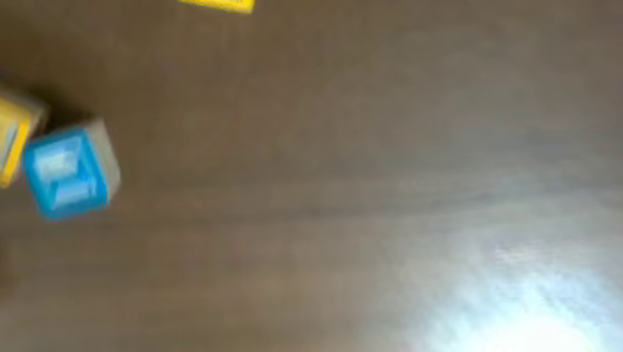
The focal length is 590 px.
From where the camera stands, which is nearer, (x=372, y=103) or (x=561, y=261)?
(x=372, y=103)

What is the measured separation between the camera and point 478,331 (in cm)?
32.5

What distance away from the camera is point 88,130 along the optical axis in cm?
24.6

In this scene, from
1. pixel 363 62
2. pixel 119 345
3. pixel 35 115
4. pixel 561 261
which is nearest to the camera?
pixel 35 115

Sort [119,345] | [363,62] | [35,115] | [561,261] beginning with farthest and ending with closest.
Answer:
[561,261] > [119,345] > [363,62] > [35,115]

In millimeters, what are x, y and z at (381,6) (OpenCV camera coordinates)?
(30, -75, 271)

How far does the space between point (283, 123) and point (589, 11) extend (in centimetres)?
14.7

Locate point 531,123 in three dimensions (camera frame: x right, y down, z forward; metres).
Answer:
(0.104, -0.025, 0.295)

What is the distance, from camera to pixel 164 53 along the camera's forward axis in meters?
0.263

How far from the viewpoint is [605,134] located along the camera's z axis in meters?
0.302

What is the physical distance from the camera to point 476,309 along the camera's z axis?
32.1cm

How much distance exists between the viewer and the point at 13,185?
0.269 metres

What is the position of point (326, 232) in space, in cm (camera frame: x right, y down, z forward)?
(0.7, 2.9, 29.7)

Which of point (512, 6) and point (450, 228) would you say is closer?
point (512, 6)

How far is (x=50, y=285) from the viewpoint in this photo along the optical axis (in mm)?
285

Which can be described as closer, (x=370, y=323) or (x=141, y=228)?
(x=141, y=228)

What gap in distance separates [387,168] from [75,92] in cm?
15.0

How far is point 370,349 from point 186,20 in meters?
0.193

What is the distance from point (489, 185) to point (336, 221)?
0.078m

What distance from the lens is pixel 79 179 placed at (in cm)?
24.3

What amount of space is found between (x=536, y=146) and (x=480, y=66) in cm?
5.0

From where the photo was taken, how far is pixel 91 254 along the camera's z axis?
284 millimetres
